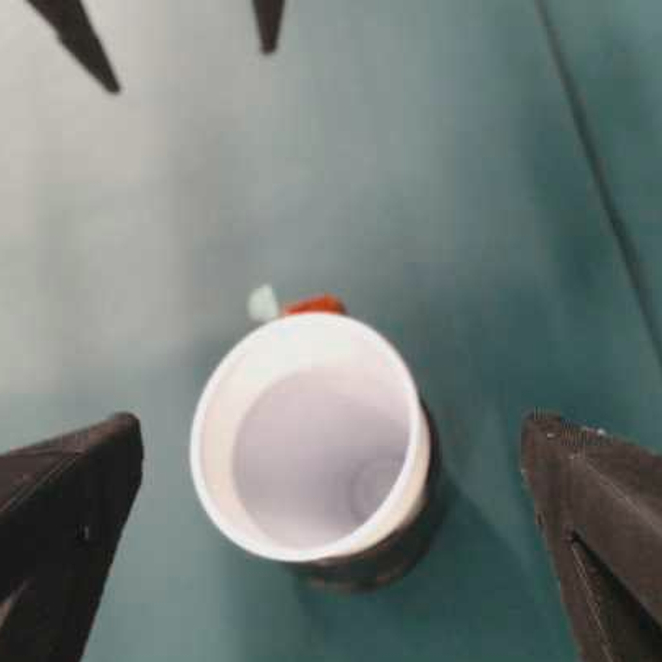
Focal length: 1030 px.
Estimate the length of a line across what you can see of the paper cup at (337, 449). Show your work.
Real size ≈ 7.7 cm
Edges: (190, 440), (429, 455)
Size in the image = √((429 − 190)² + (455 − 440)²) = 239 px
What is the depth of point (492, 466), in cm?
40.7
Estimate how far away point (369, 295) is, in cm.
43.8
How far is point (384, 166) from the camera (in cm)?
45.9
